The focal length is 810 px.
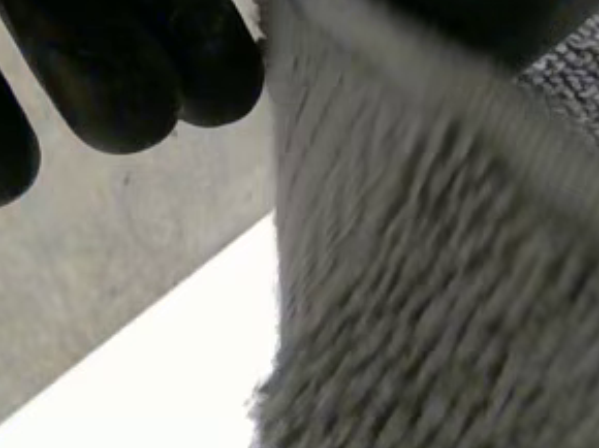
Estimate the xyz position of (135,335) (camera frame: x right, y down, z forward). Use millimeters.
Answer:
(-135, 91, 658)

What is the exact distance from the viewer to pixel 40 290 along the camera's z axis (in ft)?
2.181

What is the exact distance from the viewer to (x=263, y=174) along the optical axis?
0.717 metres

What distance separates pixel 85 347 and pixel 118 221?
0.111m

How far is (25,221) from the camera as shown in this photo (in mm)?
653

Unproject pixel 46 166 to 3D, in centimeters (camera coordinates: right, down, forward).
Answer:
(-20.9, -4.8, 65.2)

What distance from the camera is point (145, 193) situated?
68.4 cm

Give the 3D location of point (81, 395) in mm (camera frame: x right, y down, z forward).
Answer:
(-167, 131, 613)

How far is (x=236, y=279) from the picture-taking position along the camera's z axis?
0.636 metres

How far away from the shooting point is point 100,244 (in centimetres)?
67.7

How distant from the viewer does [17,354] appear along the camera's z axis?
0.665m

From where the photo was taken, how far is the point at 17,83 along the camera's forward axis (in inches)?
25.01

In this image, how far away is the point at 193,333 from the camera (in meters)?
0.599
